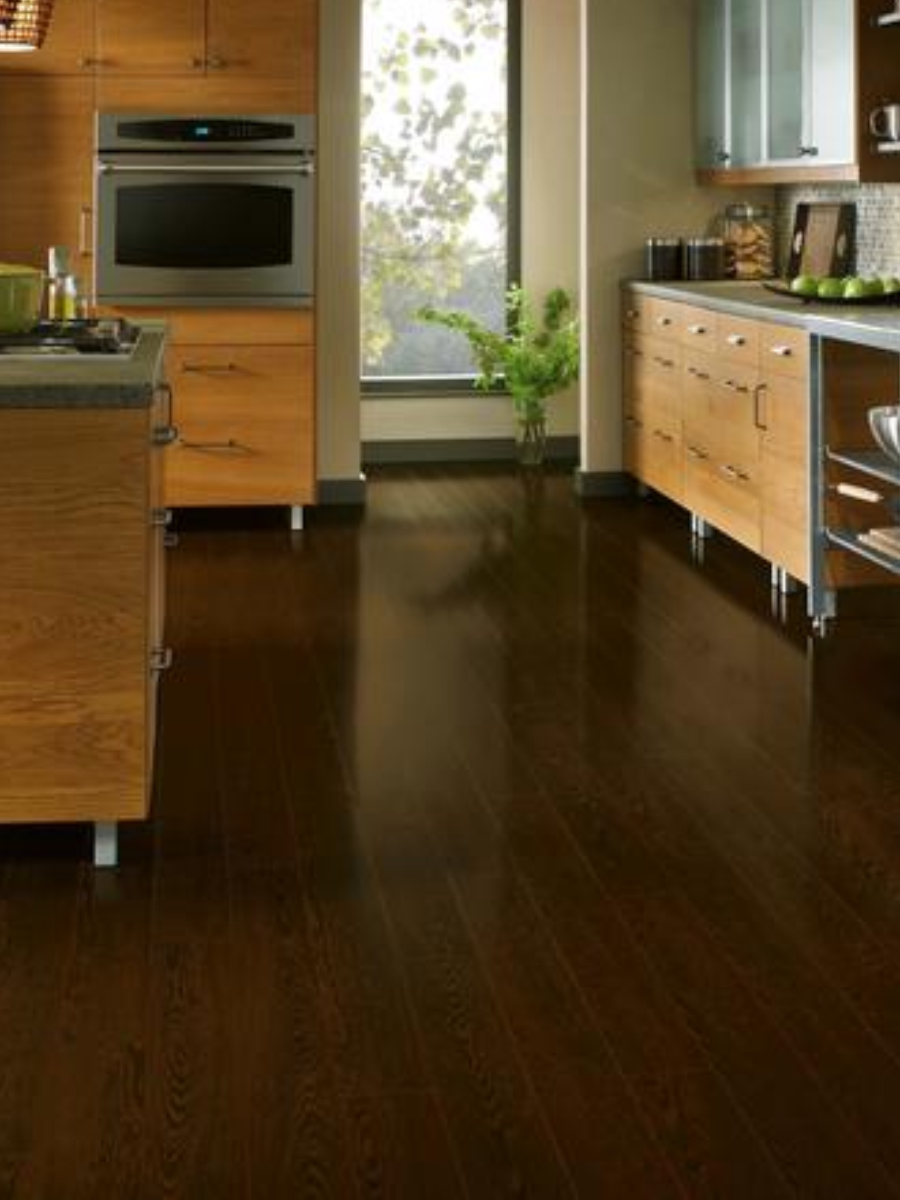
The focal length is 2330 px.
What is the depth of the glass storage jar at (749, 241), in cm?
907.0
